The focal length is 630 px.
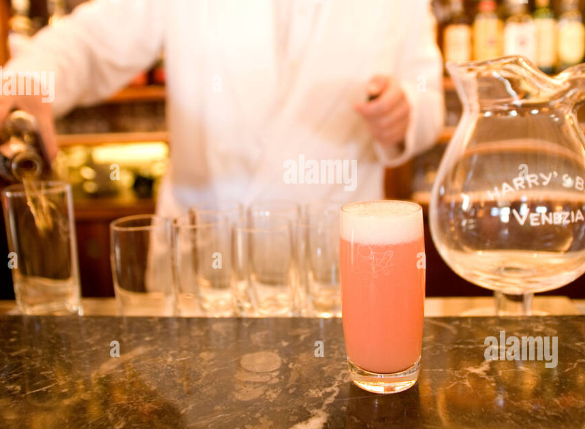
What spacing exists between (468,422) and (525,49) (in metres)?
2.26

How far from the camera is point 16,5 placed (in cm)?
271

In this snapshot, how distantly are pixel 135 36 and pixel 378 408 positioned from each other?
4.90 ft

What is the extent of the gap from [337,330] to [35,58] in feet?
3.69

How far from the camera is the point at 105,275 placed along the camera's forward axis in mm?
2910

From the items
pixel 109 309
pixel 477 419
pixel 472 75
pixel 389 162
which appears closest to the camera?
pixel 477 419

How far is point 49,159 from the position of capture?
1.20 metres

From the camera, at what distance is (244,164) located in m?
1.82

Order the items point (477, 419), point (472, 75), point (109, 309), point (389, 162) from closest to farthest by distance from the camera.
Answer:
point (477, 419) < point (472, 75) < point (109, 309) < point (389, 162)

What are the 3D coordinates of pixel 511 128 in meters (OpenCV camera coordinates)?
(0.31, -0.12, 0.88)

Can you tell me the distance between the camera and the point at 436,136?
1.79 metres

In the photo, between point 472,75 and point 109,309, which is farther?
point 109,309

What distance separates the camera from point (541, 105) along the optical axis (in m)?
0.85

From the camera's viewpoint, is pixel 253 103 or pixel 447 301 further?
pixel 253 103

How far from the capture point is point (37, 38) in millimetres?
1645

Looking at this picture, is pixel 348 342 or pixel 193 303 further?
pixel 193 303

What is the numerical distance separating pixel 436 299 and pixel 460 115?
1786 millimetres

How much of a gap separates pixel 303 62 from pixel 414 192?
3.85ft

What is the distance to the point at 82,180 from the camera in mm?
3075

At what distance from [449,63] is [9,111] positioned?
2.44 ft

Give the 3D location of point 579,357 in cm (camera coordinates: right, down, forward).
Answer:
(33, 16, 70)

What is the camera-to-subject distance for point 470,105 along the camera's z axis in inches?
35.7

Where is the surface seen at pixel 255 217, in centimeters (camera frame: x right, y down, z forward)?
(-6, 1, 103)
